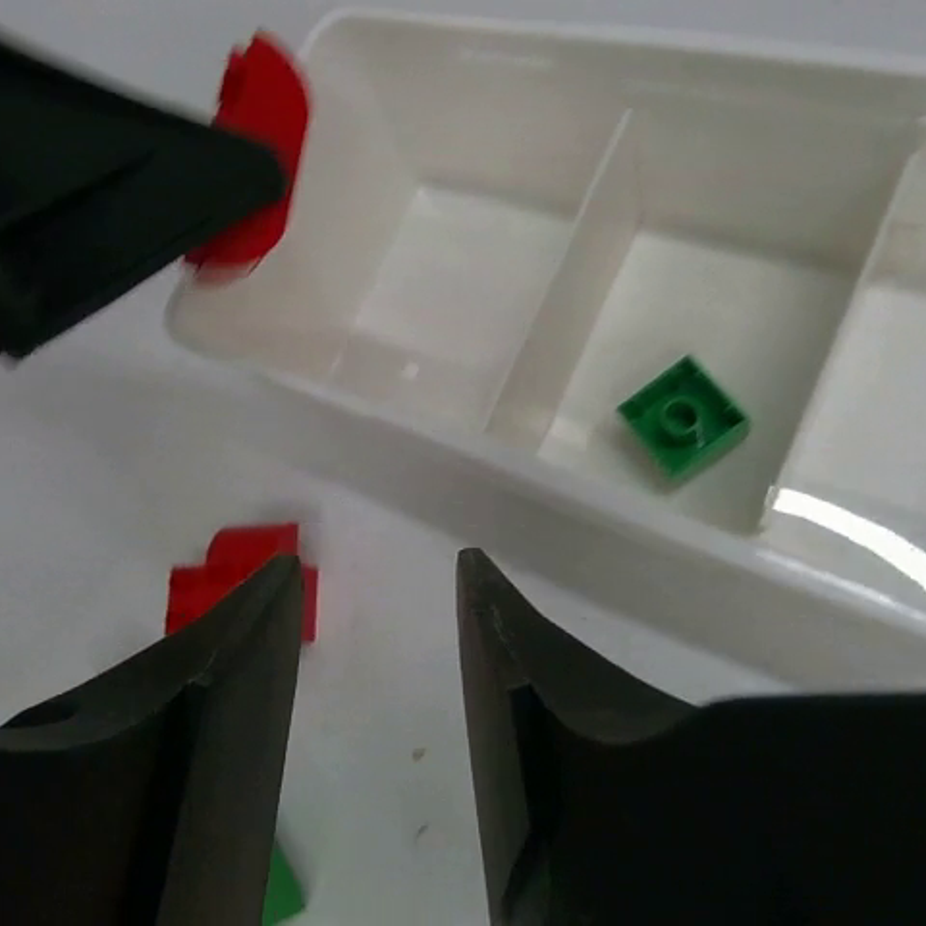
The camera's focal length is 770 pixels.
Prompt: Going 500 mm along the direction the fingers point: short of the white tray located at (541, 217) still? Yes or no?
Response: no

Prompt: Sideways move to line up with the green brick located at (685, 423), please.
Response: 103 mm to the right

Prompt: Tell me the sideways offset of the white tray located at (541, 217) relative to the end effector.
Response: 65 mm to the right

Prompt: What's the camera depth reading for the green brick located at (685, 423)?
Response: 265 mm

